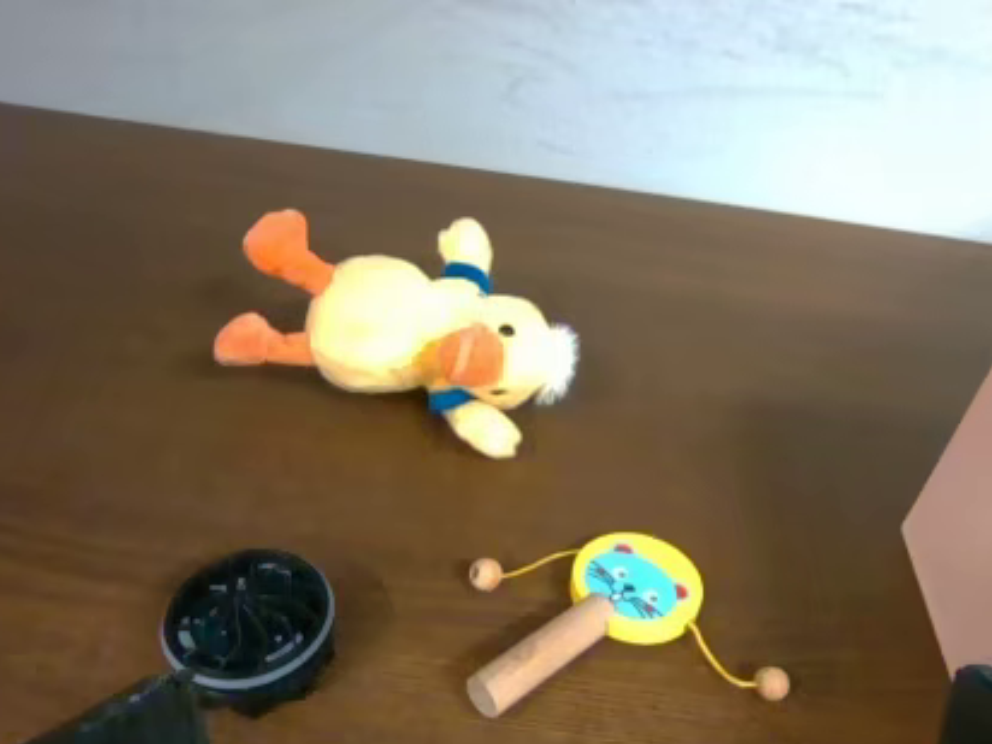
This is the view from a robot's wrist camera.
1. Rejecting the object shown higher in the frame, which of the wooden handle or the yellow plush duck would be chosen?
1. the wooden handle
2. the yellow plush duck
1.
2. If the left side of the image is trimmed away right up to the gripper, is the yellow plush duck removed?
1. no
2. yes
2.
